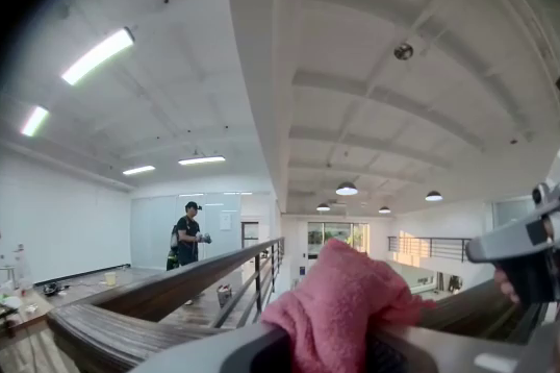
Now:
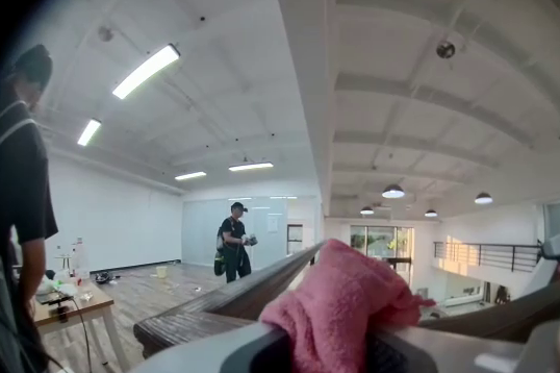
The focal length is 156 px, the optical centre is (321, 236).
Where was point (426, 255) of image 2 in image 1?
[380, 249]
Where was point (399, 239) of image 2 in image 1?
[355, 234]
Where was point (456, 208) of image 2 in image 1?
[408, 205]
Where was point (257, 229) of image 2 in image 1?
[209, 227]
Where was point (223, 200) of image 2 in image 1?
[173, 197]
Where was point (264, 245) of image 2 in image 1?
[218, 244]
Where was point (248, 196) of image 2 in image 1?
[199, 192]
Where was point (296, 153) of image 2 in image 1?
[250, 148]
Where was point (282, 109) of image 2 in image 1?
[237, 102]
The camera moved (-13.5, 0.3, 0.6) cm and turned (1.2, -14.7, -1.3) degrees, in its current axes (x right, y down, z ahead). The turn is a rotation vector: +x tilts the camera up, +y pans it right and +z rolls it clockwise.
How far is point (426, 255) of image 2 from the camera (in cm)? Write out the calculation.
In image 1: (380, 249)
Lens distortion: too large to triangulate
Depth ≈ 740.4 cm
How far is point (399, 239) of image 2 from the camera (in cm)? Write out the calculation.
In image 1: (355, 234)
Lens distortion: small
Corrected for the turn = (355, 234) rotated by (-1.2, 14.7, 1.3) degrees = (400, 239)
Disparity in x = 400 - 399 = 1 px, too small to triangulate
Depth ≈ 769.5 cm
